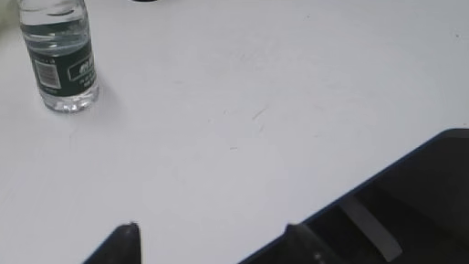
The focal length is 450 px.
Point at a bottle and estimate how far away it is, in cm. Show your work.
Pixel: (59, 44)
Edges: (20, 26), (87, 16)
Apparent span = sqrt((87 - 20)^2 + (26 - 16)^2) = 68 px
Physical span: about 5.7 cm
Depth = focal length * physical span / apparent span = 450 * 5.7 / 68 = 37.7 cm
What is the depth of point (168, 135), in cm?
44.9
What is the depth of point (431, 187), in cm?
109.4
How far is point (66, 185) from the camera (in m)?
0.404
